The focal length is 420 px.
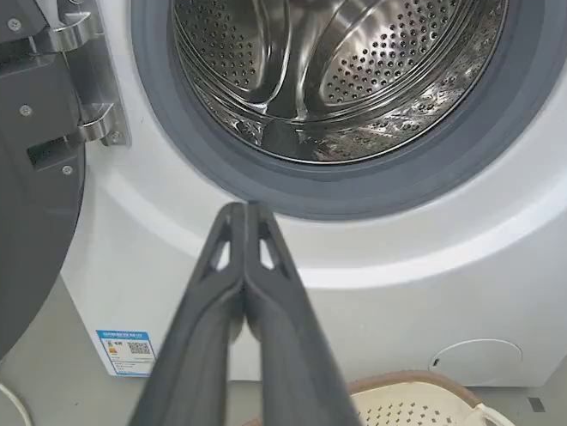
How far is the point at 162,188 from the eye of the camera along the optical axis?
415 millimetres

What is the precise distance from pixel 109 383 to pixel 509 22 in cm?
67.8

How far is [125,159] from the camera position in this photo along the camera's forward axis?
15.42 inches

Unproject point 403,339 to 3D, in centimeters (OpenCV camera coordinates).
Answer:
(14.3, 15.4, 53.1)

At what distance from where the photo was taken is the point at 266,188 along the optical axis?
41.7cm

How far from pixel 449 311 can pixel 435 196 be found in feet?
0.51

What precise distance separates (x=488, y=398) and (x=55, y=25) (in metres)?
0.69

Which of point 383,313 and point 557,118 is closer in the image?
point 557,118

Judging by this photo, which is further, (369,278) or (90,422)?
(90,422)

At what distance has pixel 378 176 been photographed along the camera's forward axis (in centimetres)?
44.9

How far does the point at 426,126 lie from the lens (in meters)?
0.46

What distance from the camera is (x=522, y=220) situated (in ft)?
1.38

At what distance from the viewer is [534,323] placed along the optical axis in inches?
19.98

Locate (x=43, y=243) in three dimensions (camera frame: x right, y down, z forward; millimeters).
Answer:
(-200, 26, 335)

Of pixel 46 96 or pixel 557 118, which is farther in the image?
pixel 557 118

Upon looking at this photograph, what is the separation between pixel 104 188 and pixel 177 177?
70 mm

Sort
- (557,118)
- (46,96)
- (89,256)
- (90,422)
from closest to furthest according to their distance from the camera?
(46,96), (557,118), (89,256), (90,422)

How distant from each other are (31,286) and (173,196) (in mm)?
150

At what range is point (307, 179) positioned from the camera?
467 mm

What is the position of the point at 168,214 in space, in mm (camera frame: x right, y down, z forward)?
(-122, 2, 433)

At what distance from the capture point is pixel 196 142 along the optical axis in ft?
1.25

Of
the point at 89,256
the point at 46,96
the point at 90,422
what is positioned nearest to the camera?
the point at 46,96

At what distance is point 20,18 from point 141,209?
20.9cm
